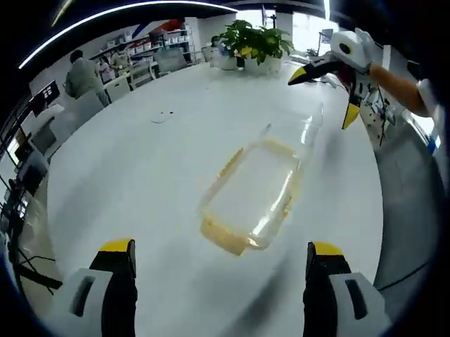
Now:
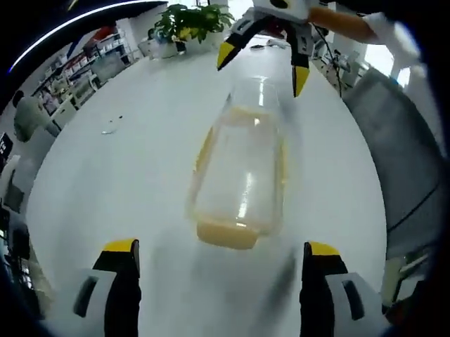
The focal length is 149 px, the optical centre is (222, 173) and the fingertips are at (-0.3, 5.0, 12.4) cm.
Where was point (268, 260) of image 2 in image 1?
[257, 272]
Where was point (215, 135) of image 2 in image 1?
[243, 155]
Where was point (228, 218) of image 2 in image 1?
[231, 224]
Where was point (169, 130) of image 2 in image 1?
[210, 138]
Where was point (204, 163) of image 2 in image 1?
[227, 175]
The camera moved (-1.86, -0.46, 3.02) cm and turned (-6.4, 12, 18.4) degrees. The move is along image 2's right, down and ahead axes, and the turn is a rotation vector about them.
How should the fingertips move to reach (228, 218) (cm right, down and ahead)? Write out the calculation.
Same point in image 1: (231, 224)
Lens distortion: too large to triangulate
Estimated depth ≈ 15.9 cm
Right of the camera ≈ 0.6 cm
Down from the camera ≈ 5.0 cm
From the fingertips = (right, down, depth) - fingertips = (0.6, 5.0, 15.9) - (-0.3, 5.0, 12.4) = (0.9, 0.0, 3.5) cm
Between the fingers? no
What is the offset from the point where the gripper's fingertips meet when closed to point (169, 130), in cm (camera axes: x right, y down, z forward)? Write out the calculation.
Same point in image 1: (210, 138)
Lens distortion: small
Without the rotation = (210, 138) rotated by (6.4, -12, -18.4) degrees = (163, 129)
Shift in x = 163 - 169 = -6 px, too small to triangulate
Estimated depth ≈ 24.5 cm
Right of the camera ≈ -9.4 cm
Down from the camera ≈ -7.8 cm
From the fingertips = (right, down, depth) - fingertips = (-9.4, -7.8, 24.5) - (-0.3, 5.0, 12.4) = (-9.1, -12.8, 12.1) cm
Between the fingers? no
